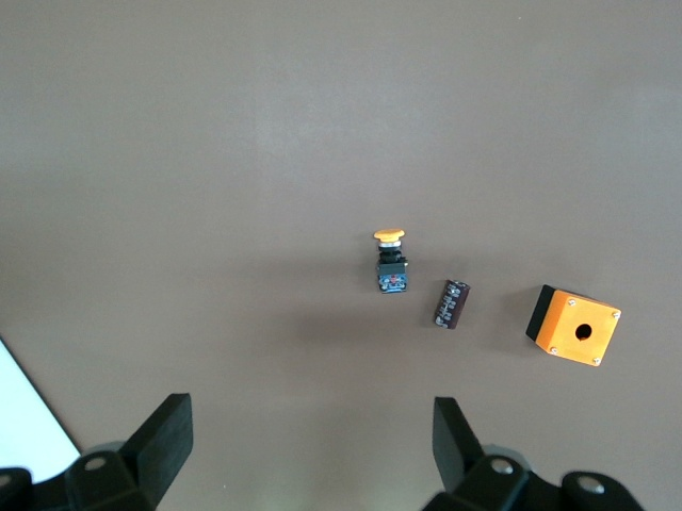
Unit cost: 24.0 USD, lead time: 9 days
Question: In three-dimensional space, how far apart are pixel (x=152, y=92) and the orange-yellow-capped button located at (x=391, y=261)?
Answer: ~0.370 metres.

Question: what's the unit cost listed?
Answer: The unit cost is 24.0 USD.

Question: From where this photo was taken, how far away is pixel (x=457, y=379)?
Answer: ~0.586 metres.

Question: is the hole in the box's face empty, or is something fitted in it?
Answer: The hole is empty, with nothing fitted in it.

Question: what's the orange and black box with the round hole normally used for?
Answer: Housing a push button or switch

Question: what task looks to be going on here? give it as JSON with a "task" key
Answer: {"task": "picking up or assembling push-button parts"}

